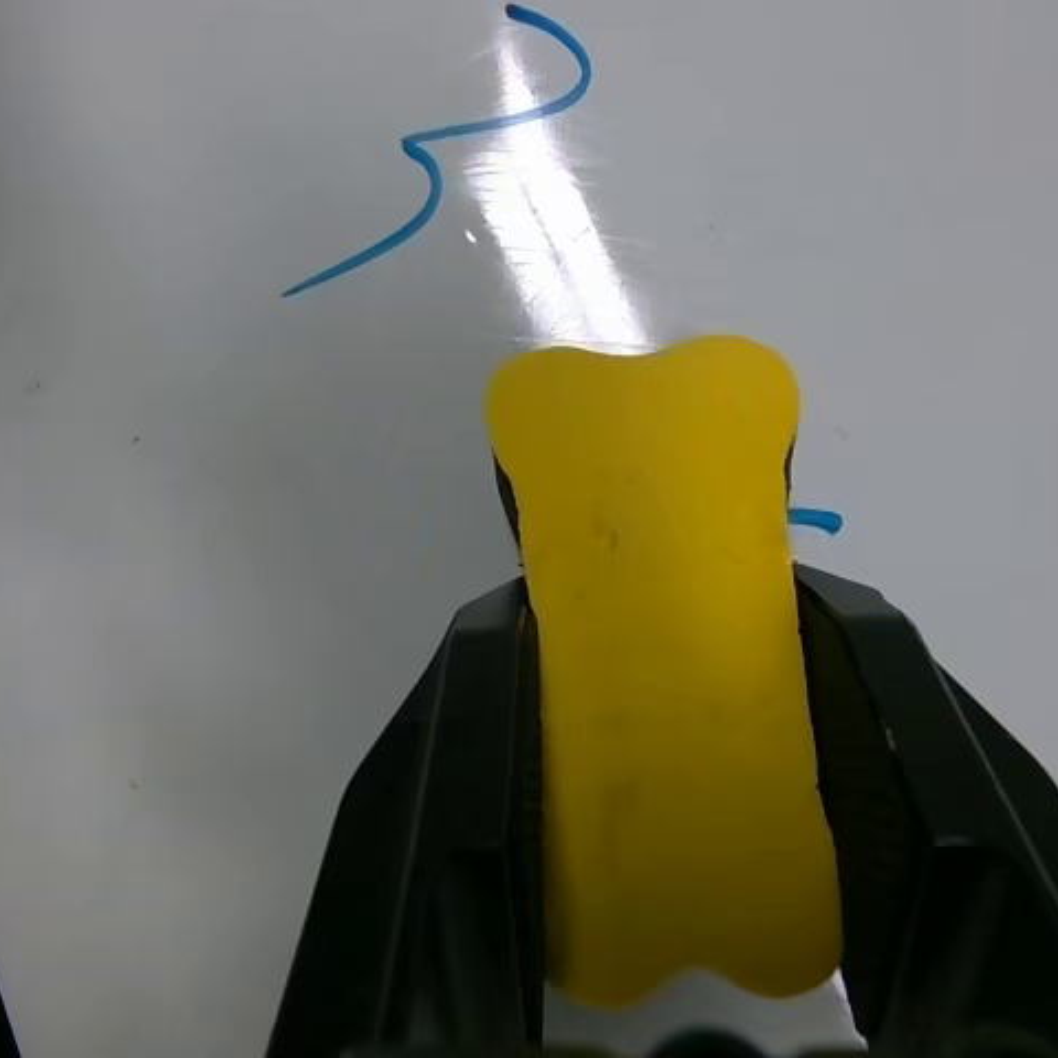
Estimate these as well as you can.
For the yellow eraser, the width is 2.4 centimeters.
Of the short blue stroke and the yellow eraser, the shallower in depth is the yellow eraser.
